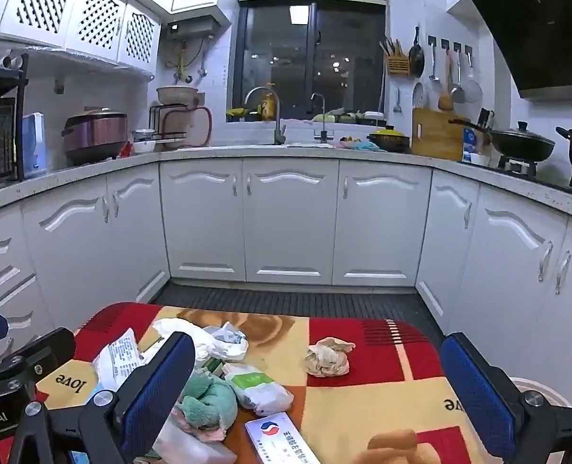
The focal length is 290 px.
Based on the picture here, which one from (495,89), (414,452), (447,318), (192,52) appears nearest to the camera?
(414,452)

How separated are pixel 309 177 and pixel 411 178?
501mm

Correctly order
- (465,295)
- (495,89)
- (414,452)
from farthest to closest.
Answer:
(495,89), (465,295), (414,452)

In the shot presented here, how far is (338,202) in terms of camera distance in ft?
4.61

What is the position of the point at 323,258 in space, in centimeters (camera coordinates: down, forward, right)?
(13.5, 150.3, 19.1)

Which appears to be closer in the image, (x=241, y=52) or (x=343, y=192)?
(x=343, y=192)

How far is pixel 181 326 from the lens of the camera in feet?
1.14

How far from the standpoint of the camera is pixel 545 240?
52.1cm

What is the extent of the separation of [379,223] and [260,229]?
59.8cm

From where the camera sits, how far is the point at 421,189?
1.34m

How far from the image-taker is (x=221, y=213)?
147.1cm

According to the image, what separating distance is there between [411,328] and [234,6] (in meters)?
2.22

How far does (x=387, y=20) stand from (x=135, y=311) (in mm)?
2181

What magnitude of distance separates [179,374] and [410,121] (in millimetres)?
1936

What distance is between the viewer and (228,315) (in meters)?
0.47

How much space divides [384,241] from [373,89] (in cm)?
115.2

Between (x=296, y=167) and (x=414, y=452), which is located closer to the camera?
(x=414, y=452)

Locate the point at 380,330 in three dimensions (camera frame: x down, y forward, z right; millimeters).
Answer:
(155, 424, 147)

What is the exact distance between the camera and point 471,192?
36.38 inches

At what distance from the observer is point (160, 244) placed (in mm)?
1487

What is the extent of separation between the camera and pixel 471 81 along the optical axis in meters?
1.35

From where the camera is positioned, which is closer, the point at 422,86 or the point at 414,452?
the point at 414,452

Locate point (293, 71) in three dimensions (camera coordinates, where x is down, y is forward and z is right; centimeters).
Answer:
(-114.7, 186.7, 3.1)
